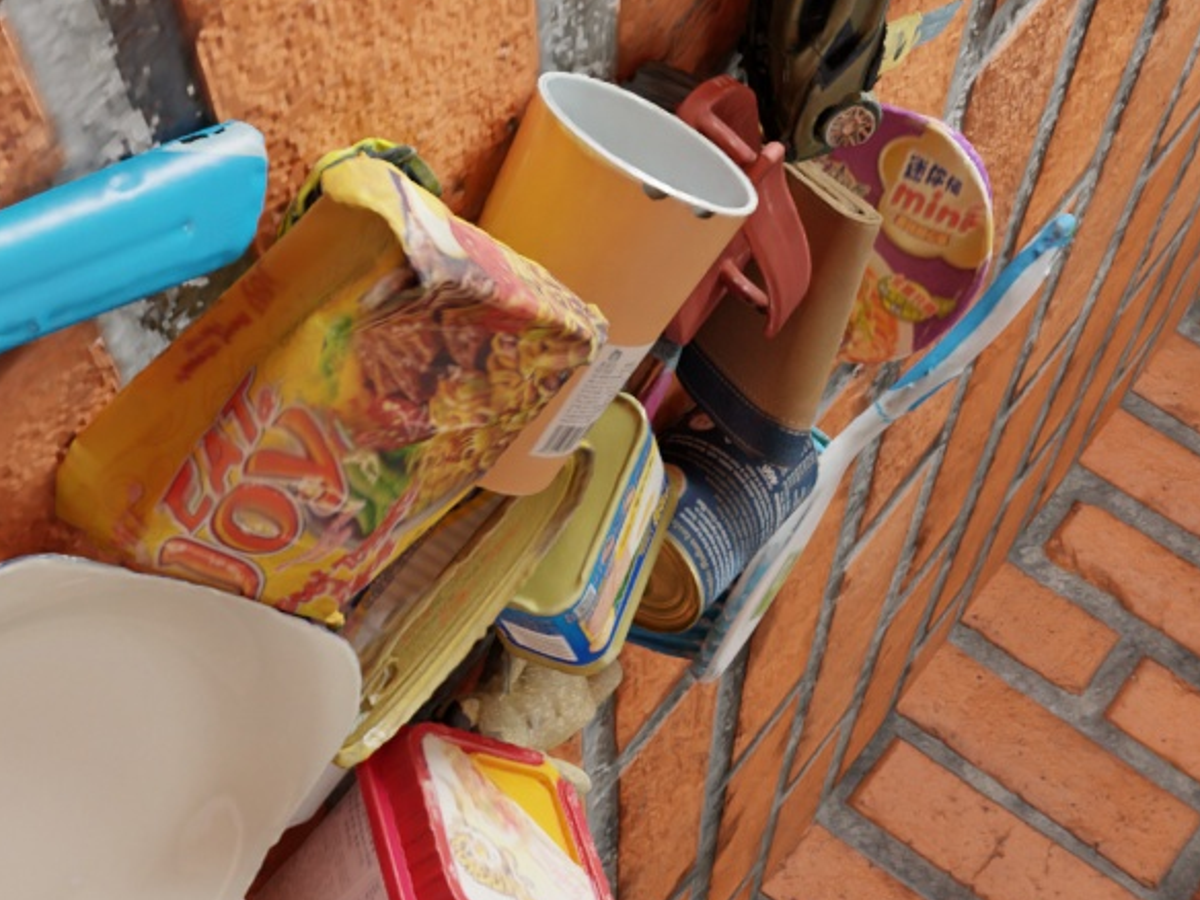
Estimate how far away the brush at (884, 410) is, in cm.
97.2
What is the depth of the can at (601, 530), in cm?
76.3
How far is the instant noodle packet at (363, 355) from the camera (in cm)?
50.9
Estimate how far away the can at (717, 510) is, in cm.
90.7
